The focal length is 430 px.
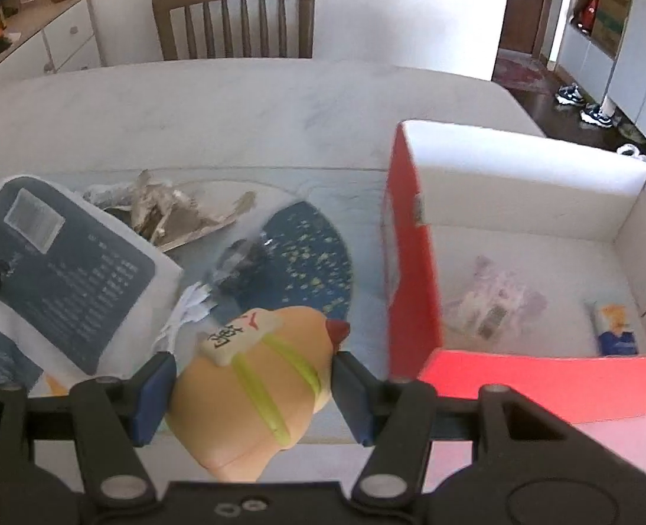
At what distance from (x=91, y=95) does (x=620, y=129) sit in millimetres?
2654

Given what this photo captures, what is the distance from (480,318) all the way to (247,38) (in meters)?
1.15

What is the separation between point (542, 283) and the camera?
0.38 metres

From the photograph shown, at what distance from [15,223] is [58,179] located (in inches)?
13.27

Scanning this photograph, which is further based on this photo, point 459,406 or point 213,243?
point 213,243

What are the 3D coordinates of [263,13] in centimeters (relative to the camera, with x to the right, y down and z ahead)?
(-14.8, -71.5, 111.8)

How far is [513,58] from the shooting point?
2643mm

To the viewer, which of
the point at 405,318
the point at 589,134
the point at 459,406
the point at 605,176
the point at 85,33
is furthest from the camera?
the point at 589,134

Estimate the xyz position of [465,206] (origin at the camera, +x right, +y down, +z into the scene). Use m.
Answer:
(0.136, -0.052, 0.401)

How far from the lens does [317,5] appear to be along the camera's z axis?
1142 mm

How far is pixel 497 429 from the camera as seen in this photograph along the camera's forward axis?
0.07 m

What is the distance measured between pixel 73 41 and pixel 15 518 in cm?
132.5

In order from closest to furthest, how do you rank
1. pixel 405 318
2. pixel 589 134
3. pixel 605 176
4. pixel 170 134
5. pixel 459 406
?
pixel 459 406
pixel 405 318
pixel 605 176
pixel 170 134
pixel 589 134

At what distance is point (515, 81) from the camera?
2.40 m

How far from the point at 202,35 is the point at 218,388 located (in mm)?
1255

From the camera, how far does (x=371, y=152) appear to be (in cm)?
49.6

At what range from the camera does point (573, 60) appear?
237.8 cm

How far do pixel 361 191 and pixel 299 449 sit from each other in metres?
0.27

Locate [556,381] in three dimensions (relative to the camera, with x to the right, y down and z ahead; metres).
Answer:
(0.139, 0.068, 0.227)

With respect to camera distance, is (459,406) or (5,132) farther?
(5,132)

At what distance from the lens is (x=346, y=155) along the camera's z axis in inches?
19.20

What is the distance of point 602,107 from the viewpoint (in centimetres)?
214.6

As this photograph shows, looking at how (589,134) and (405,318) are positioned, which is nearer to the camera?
(405,318)
